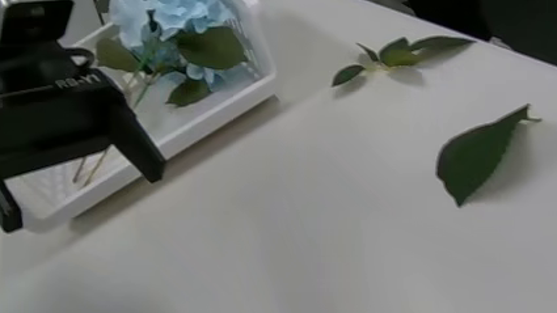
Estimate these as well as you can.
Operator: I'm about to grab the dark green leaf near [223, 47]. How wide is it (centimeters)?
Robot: 4.8 cm
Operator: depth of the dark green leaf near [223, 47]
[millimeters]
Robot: 639 mm
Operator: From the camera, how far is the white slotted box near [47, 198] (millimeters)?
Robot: 649 mm
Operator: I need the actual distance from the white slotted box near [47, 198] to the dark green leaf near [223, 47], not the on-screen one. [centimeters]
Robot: 29.2 cm
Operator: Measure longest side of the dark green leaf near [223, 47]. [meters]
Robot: 0.074 m
